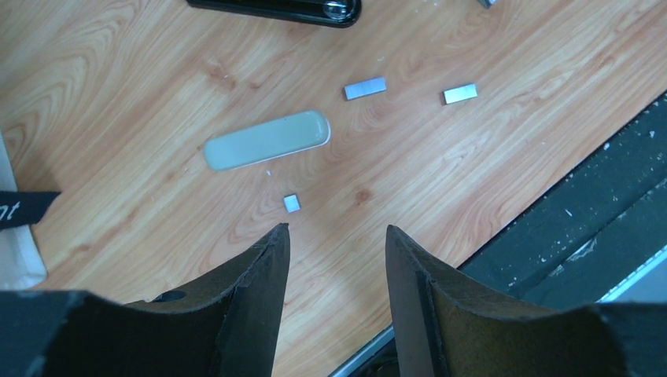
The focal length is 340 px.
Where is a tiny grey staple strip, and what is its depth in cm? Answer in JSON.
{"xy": [359, 89], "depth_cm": 30.4}
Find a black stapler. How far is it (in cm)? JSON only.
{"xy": [332, 16], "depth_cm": 29.2}
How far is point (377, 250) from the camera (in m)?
0.33
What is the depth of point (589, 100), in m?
0.32
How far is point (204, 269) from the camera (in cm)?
32.8
